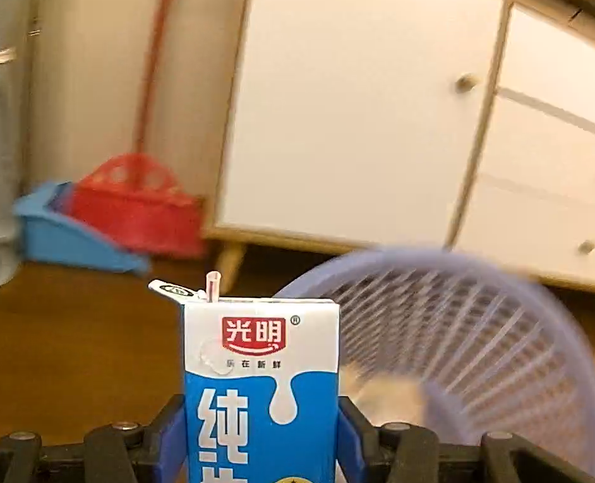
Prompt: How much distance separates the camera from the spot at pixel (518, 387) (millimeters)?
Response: 275 millimeters.

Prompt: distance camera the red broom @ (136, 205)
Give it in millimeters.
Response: 831 millimeters.

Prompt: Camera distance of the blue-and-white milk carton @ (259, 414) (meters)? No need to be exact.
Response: 0.12 meters.

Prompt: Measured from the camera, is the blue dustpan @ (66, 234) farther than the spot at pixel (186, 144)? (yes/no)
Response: No.

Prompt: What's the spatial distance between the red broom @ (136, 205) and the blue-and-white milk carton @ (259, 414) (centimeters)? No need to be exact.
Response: 77 centimeters.

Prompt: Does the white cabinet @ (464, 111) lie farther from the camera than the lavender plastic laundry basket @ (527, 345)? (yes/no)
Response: Yes.

